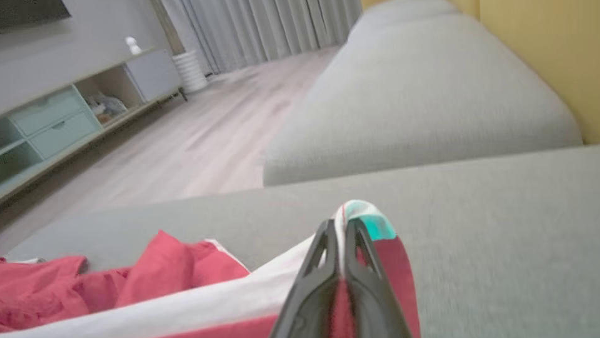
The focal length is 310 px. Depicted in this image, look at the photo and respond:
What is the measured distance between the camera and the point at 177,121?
257.3 cm

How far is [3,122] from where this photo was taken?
72.76 inches

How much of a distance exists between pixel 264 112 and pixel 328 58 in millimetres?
1171

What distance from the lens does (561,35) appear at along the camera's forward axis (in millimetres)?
557

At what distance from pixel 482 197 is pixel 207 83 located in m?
3.46

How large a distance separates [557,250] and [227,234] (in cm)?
30.8

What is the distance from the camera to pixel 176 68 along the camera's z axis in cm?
300.0

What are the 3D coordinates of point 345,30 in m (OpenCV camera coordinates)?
(0.497, -1.459, 3.407)

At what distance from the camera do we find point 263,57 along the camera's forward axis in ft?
12.44

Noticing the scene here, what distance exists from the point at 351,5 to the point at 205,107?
1835 mm

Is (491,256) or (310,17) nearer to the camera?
(491,256)

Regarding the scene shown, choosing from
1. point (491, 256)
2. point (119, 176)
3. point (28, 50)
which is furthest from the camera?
point (28, 50)

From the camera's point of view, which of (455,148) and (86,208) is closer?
(455,148)

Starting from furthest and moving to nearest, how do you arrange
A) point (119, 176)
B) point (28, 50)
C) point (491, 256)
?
point (28, 50) → point (119, 176) → point (491, 256)

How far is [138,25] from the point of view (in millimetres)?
3184

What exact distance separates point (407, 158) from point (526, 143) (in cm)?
18.0

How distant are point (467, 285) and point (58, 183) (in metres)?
2.58

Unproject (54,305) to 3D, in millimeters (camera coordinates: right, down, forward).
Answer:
(-236, 131, 305)

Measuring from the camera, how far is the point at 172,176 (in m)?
1.64

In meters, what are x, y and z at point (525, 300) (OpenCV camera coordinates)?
(0.148, 0.085, 0.176)

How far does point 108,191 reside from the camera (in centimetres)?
173.3

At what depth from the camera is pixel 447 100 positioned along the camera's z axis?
0.54 meters
